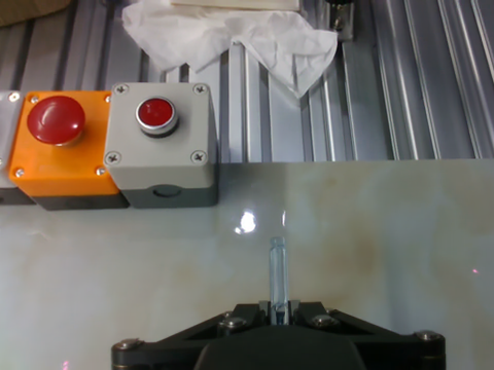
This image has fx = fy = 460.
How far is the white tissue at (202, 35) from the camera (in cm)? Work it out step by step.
True size ≈ 21.7 cm
Opposite edges: (124, 19), (330, 62)
Size in pixels = √((330 - 124)² + (62 - 19)²) = 210 px
Distance from the camera = focal length · true size / size in pixels = 460 · 21.7 / 210 = 47.5 cm
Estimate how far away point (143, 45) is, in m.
0.47
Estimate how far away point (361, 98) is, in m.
0.47
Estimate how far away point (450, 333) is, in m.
0.38
